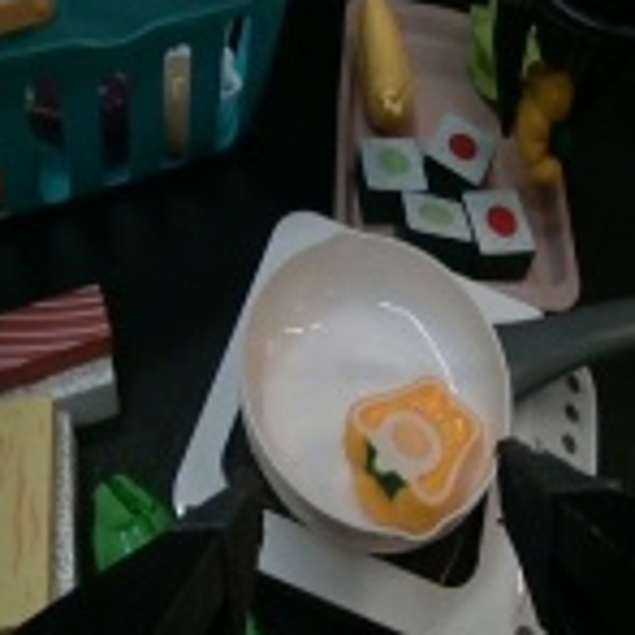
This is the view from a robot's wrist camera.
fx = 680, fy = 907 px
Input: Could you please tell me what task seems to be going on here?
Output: Handling toy food around a pan
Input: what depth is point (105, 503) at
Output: 11 inches
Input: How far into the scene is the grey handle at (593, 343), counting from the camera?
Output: 12 inches
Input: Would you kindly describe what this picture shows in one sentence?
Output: A white pan with a dark grey handle holds an orange toy food item, surrounded by toy sushi on a pink tray, a teal basket and other play food on a dark surface.
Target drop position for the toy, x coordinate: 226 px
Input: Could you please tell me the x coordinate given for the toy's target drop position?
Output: 226 px
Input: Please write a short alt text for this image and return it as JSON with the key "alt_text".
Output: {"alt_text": "Overhead view of a white pan containing an orange toy food piece, with a pink tray of toy sushi and a teal basket nearby"}
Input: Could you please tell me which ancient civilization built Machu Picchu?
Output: The Inca
